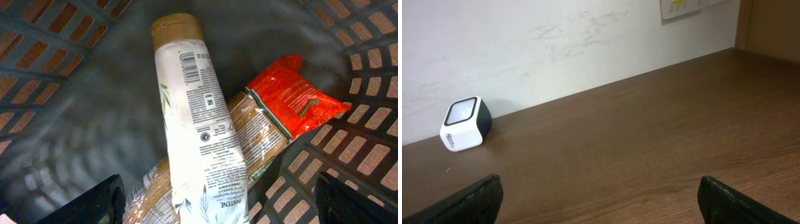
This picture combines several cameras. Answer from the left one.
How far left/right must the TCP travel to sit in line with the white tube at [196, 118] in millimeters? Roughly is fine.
21 mm left
